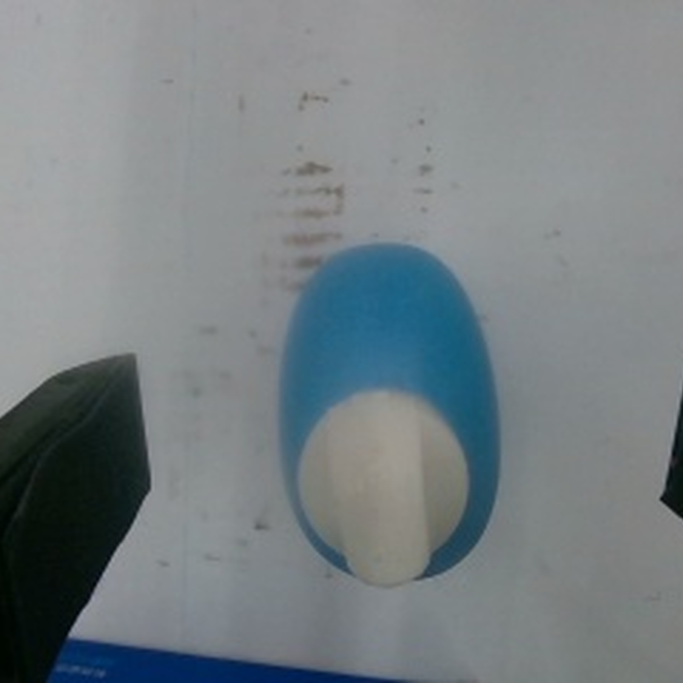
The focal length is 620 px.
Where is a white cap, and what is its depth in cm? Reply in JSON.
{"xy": [382, 476], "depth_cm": 11.0}
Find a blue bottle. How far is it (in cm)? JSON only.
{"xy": [388, 385], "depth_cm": 12.5}
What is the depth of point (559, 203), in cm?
29.1
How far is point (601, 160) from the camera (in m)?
0.288
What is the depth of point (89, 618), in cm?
33.0
